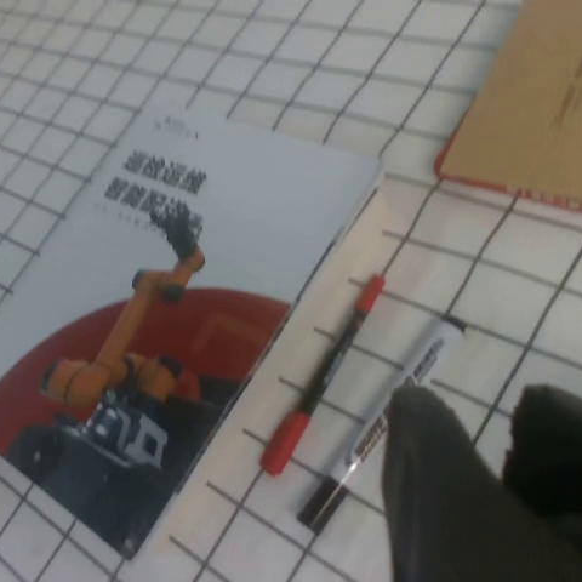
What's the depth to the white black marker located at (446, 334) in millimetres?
408
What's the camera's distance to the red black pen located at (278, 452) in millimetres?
428
